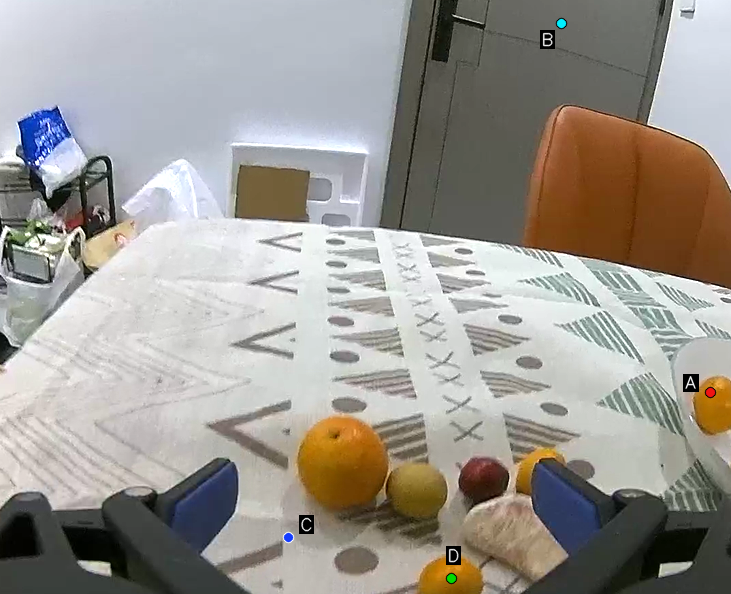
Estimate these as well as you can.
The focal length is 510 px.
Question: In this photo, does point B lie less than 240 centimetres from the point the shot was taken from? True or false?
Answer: True

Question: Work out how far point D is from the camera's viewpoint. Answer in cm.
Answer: Roughly 17 centimetres from the viewpoint.

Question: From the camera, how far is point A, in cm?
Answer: It's about 27 centimetres away.

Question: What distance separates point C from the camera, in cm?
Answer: Somewhere near 20 centimetres.

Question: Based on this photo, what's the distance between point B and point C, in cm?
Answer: They're about 174 centimetres apart.

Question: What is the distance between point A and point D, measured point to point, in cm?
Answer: I get 22 centimetres.

